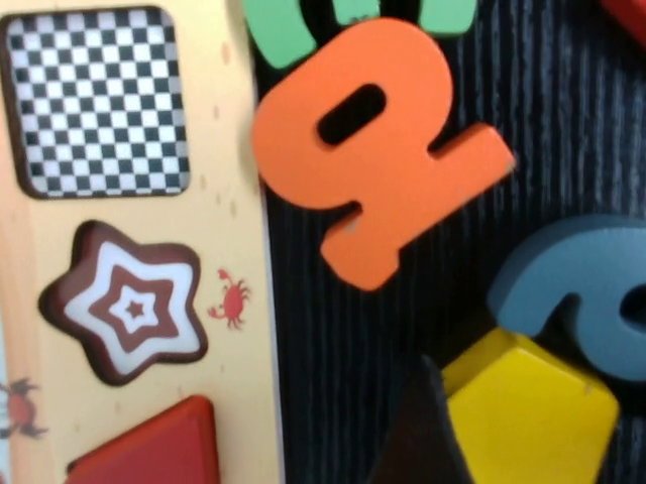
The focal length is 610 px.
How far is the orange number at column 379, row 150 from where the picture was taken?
4.3 in
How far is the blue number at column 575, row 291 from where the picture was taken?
4.3 in
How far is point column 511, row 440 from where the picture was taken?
4.5 in
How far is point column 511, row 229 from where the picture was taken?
4.6 in
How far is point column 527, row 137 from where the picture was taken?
4.4 in
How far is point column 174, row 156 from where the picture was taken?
4.6 in
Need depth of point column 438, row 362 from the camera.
4.8 in
